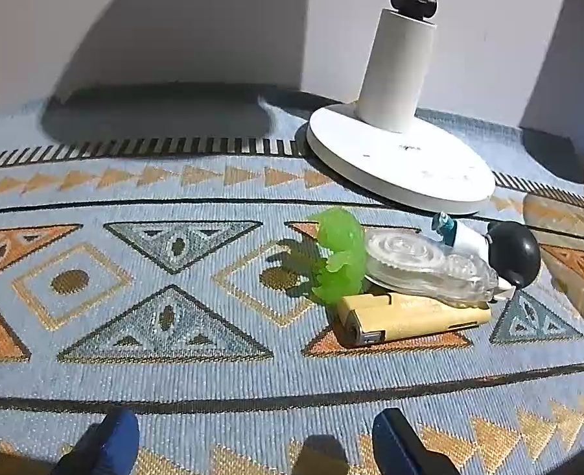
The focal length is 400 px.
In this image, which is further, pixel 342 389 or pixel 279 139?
pixel 279 139

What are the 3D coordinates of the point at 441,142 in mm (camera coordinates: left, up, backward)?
(-129, 86, -325)

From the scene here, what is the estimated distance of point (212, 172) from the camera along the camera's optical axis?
25.2 cm

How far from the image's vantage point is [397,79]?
0.292m

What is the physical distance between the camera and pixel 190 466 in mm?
110

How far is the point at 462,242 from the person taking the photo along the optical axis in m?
0.203

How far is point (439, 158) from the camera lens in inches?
11.64

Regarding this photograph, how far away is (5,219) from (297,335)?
18.1 centimetres

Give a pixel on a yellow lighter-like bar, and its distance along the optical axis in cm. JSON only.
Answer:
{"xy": [412, 320], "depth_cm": 16.4}

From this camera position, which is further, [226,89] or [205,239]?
[226,89]

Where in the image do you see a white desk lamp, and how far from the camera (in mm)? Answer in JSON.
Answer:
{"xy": [399, 161], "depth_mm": 274}

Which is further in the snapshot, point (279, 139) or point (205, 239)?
point (279, 139)

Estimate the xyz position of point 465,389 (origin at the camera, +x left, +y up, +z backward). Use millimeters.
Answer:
(-77, -62, -153)

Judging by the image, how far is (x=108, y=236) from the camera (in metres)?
0.191

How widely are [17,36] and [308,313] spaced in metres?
0.352

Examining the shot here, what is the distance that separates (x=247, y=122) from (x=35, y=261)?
204 millimetres

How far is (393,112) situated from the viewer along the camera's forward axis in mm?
309

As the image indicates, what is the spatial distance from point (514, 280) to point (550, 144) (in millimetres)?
349

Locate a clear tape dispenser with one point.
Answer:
(428, 265)

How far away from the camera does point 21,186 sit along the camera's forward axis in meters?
0.218
